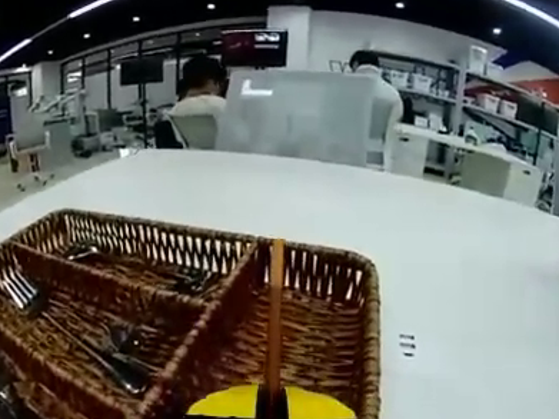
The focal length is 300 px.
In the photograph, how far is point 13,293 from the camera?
0.20m

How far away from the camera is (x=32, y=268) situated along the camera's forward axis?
0.22 meters

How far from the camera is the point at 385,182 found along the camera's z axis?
63.8cm

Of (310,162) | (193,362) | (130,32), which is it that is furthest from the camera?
(130,32)

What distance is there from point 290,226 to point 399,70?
14.428 ft

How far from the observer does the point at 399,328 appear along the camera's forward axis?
0.22 m

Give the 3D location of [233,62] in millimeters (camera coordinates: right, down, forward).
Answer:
(-402, -1380, 2562)

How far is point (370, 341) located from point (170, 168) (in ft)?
2.01

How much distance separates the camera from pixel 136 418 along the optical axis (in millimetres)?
94

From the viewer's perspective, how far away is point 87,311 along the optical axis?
0.671 ft

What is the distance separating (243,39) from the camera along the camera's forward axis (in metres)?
2.46

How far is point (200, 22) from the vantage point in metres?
4.42

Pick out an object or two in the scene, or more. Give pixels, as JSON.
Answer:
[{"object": "utensil", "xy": [275, 293]}, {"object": "basket", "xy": [353, 348]}]

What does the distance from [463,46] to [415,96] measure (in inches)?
50.54

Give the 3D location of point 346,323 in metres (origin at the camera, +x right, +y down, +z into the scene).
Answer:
(0.053, 0.087, 0.217)

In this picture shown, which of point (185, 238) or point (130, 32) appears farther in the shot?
point (130, 32)

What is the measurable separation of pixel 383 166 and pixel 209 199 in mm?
1723

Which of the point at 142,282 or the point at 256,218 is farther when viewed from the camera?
the point at 256,218
